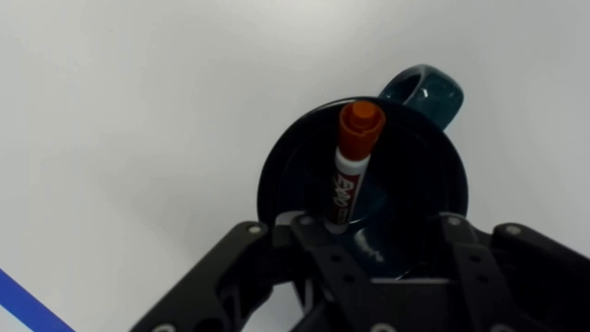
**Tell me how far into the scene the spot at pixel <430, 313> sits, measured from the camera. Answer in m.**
Approximately 0.085 metres

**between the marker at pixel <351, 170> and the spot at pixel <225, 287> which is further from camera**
The marker at pixel <351, 170>

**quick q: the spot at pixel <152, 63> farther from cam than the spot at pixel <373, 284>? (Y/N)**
Y

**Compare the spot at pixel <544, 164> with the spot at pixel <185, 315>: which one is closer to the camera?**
The spot at pixel <185, 315>

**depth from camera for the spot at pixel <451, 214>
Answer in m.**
Approximately 0.131 metres

